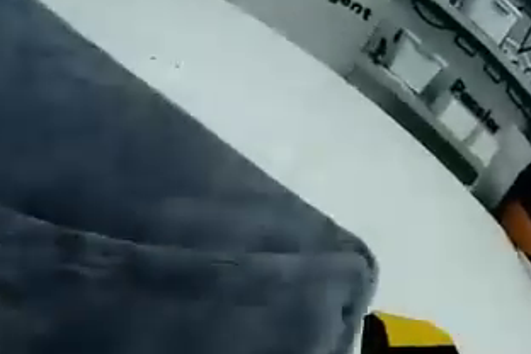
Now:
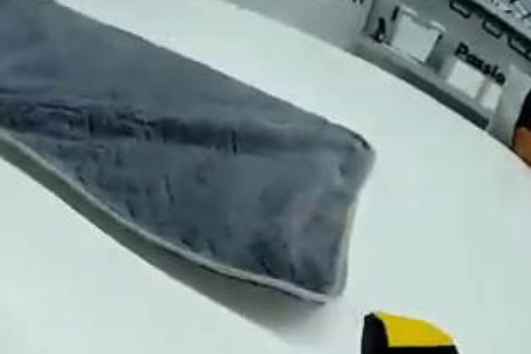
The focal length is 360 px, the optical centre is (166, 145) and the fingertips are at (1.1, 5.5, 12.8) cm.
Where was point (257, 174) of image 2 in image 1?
[242, 341]
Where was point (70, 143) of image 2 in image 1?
out of view
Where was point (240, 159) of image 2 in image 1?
[223, 314]
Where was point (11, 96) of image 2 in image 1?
out of view
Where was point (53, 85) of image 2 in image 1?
out of view
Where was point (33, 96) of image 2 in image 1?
out of view
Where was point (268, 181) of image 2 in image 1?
[254, 352]
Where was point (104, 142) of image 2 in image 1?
[39, 295]
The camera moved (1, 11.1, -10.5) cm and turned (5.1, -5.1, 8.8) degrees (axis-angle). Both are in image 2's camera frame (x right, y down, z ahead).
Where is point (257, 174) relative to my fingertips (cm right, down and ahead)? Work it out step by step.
In image 1: (242, 341)
Lens distortion: too large to triangulate
Depth ≈ 29.3 cm
Right of the camera ≈ 7.6 cm
Down from the camera ≈ 2.4 cm
Offset = (right, down, depth) - fingertips = (7.6, 2.4, 29.3) - (1.1, 5.5, 12.8) = (6.5, -3.1, 16.5) cm
Would closing now pinch that exact spot? no
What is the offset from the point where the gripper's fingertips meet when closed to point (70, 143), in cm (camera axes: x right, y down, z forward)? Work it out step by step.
In image 1: out of view, so can't triangulate
Depth ≈ 27.0 cm
Right of the camera ≈ -7.4 cm
Down from the camera ≈ -0.1 cm
Offset = (right, down, depth) - fingertips = (-7.4, -0.1, 27.0) - (1.1, 5.5, 12.8) = (-8.5, -5.6, 14.2) cm
Would closing now pinch that exact spot? no
